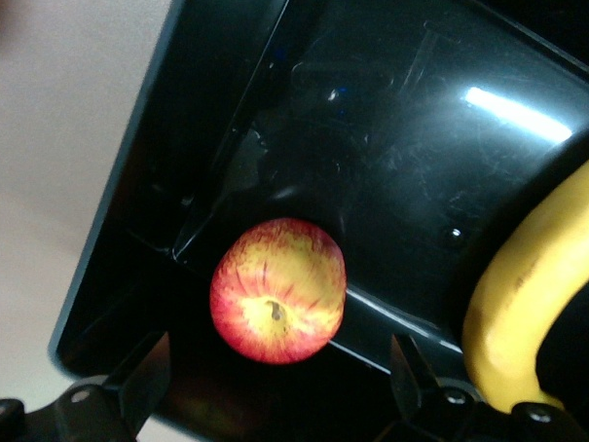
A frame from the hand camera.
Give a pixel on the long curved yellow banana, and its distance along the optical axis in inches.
[534, 296], 7.7 inches
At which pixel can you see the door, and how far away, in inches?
I can't find the door in this picture.
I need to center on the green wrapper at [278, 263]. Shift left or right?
I can't find the green wrapper in this picture.
